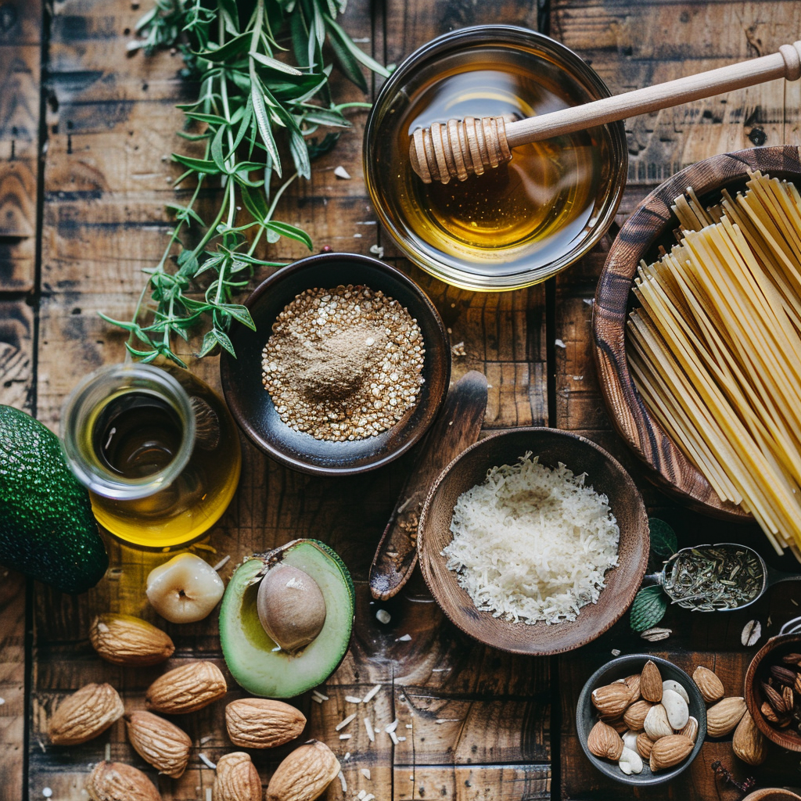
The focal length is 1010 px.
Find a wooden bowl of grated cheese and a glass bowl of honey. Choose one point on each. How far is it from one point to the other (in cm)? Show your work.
Wooden bowl of grated cheese: at (534, 541), depth ≈ 59.9 cm
Glass bowl of honey: at (513, 193), depth ≈ 62.2 cm
Offset in the image plane ≈ 21.1 cm
Depth offset = 62.2 - 59.9 = 2.3 cm
Distance = sqrt(offset in the image plane^2 + depth offset^2) = sqrt(21.1^2 + 2.3^2) = 21.2 cm
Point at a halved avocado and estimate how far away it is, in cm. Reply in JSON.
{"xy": [256, 641], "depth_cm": 60.1}
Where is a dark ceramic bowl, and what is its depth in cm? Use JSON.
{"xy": [260, 400], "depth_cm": 61.4}
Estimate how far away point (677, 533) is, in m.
0.63
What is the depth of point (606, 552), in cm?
60.5
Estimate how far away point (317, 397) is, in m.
0.61
